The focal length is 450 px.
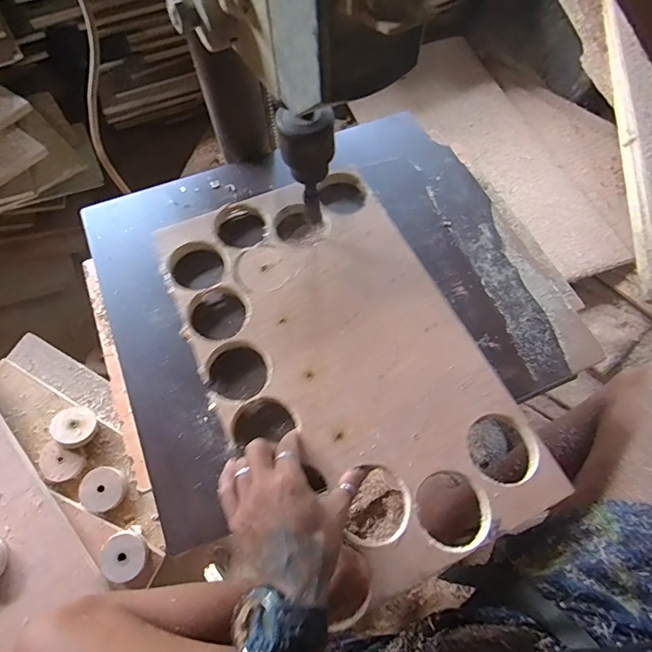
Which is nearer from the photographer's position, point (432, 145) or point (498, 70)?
point (432, 145)

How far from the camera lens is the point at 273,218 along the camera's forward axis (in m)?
0.556

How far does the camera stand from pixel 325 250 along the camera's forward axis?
0.526 meters

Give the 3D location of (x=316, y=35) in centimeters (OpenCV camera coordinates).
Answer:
(-0.5, -14.6, 22.8)

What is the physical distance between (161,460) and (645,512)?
0.498 meters

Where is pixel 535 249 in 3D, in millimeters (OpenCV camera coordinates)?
(265, -97, 570)

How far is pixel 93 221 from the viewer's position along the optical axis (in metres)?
0.568

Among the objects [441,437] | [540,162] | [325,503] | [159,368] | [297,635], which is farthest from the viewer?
[540,162]

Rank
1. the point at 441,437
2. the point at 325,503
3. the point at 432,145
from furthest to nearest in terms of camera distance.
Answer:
the point at 432,145
the point at 441,437
the point at 325,503

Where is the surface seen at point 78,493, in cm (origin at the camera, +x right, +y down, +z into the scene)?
(-37.4, 25.3, 68.3)

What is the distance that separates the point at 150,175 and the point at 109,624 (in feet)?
3.190

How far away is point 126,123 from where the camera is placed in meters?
1.269

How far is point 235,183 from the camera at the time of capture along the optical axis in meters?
0.601

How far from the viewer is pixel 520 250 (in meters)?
0.560

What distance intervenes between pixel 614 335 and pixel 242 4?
84.5 centimetres

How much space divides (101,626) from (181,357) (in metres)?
0.285

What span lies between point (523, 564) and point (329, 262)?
404 millimetres

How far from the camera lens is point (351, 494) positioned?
0.396m

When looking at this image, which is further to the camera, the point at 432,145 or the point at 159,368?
the point at 432,145

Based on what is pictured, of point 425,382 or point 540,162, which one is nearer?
point 425,382

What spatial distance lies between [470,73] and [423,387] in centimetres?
97.1

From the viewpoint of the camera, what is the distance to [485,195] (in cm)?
59.8

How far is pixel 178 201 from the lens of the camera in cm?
58.6
